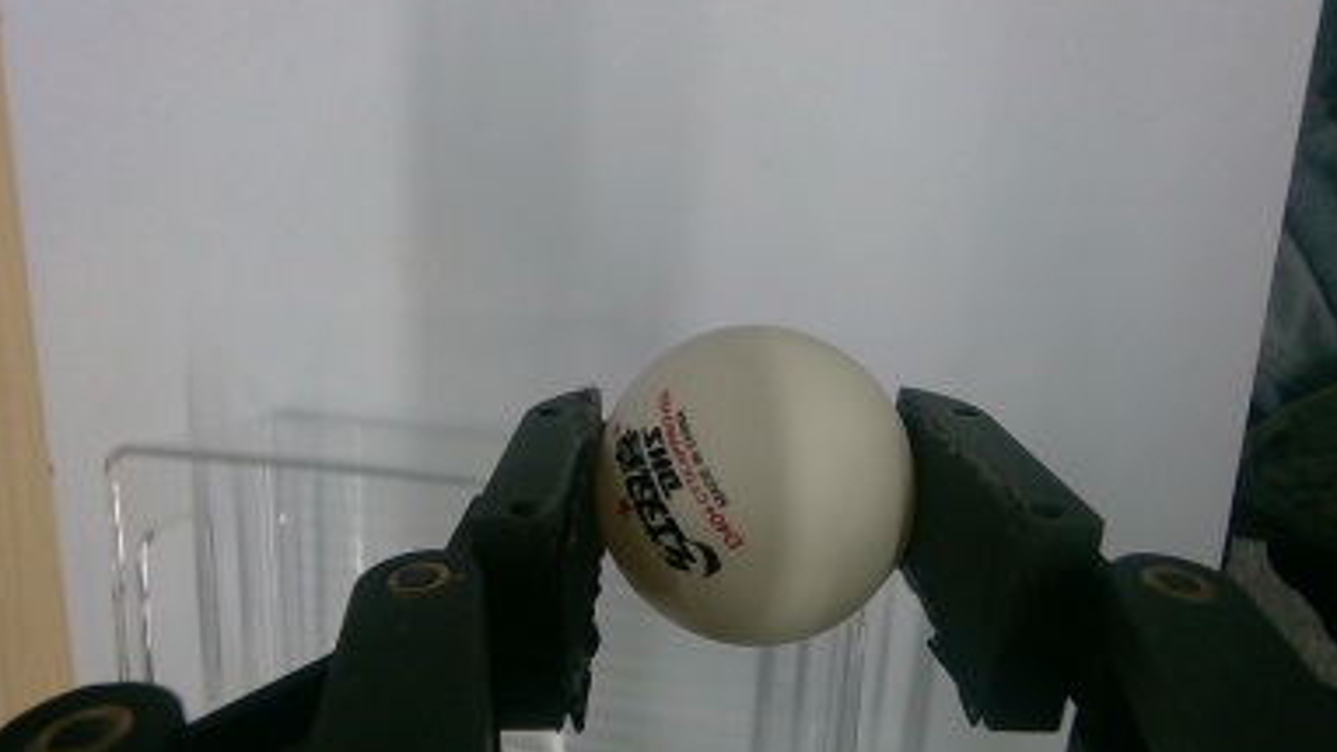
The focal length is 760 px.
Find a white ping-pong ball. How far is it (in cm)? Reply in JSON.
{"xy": [754, 484], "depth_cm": 7.6}
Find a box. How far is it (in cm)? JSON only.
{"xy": [292, 508], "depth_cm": 34.6}
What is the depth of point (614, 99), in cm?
28.5
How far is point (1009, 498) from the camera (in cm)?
6.9
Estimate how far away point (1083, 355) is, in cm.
27.2
